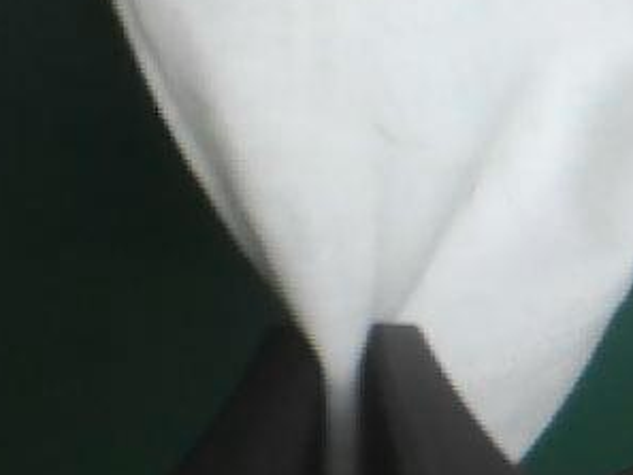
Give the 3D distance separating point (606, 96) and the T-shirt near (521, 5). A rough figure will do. 23 mm
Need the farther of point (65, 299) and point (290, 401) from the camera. point (65, 299)
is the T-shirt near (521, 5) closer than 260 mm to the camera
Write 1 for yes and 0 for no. 1
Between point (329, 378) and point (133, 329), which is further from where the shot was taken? point (133, 329)
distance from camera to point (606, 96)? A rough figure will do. 189 mm
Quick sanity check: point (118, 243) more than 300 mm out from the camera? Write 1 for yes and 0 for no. 0
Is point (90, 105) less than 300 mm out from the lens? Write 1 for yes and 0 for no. 1
